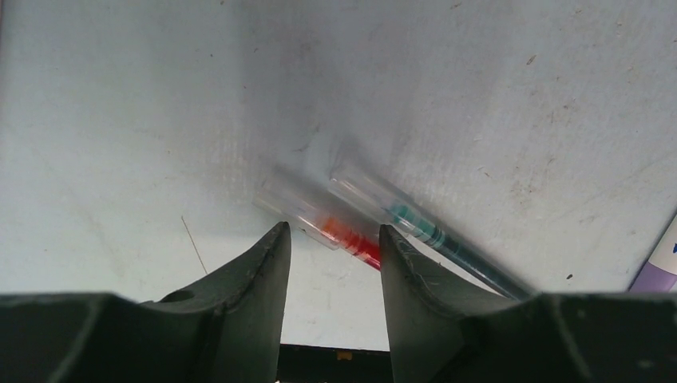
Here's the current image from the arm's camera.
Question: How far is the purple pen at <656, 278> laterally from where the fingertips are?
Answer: 0.160 m to the right

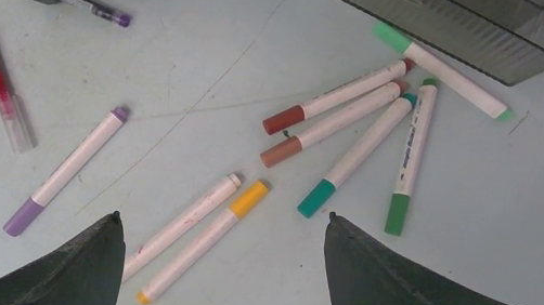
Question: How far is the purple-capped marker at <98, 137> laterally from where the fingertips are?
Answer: 0.095 m to the left

